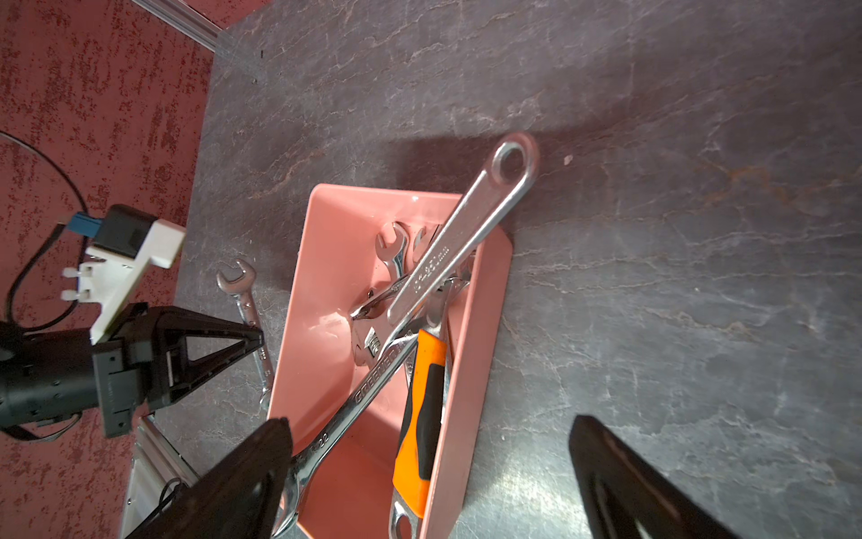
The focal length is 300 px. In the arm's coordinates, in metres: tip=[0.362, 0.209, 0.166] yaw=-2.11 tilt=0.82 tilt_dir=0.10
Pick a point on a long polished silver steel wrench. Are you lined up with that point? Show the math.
Long polished silver steel wrench: at (457, 251)
Spot straight below the gripper: (541, 370)
Error right in the image ≈ -0.024 m
Error up in the image ≈ 0.071 m
Image right, in the arm's axes = (cos(yaw), sin(yaw)) = (cos(-2.11), sin(-2.11)) = (-0.513, -0.858)
Image up, in the arm's axes = (-sin(yaw), cos(yaw)) = (0.858, -0.513)
Move = error right · image right + error up · image up = -0.024 · (-0.513, -0.858) + 0.071 · (0.858, -0.513) = (0.073, -0.016) m
New position = tip + move = (0.362, 0.209) + (0.073, -0.016) = (0.435, 0.193) m
Length of the move = √(0.073² + (-0.016)²) = 0.075 m
Lined up (within 0.02 m)? 0.075 ≥ 0.02, so no
